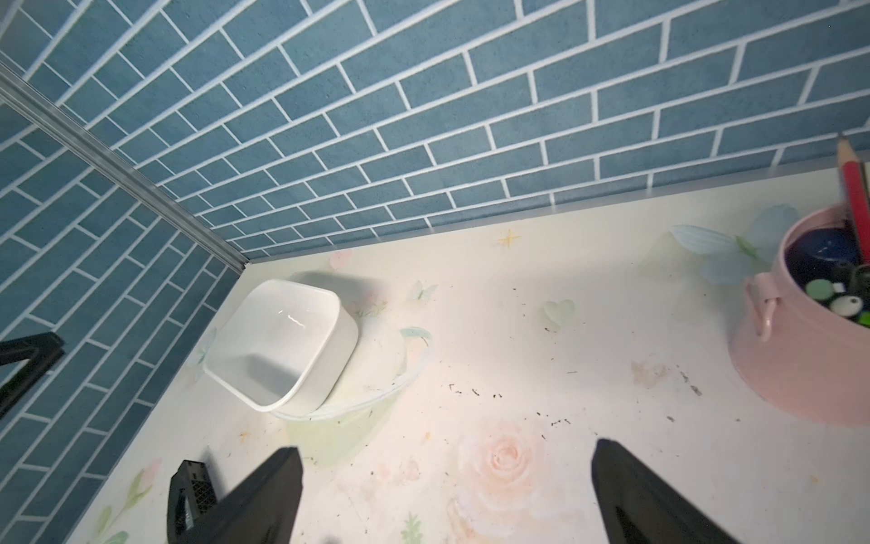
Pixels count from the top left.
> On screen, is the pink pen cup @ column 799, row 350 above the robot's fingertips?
Yes.
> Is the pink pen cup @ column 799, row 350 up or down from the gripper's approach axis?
Down.
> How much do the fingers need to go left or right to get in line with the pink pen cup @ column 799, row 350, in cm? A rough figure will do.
24 cm right.
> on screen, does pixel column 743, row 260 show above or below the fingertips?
Above.
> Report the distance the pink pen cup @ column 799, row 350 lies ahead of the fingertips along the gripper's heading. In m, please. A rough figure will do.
0.10 m.
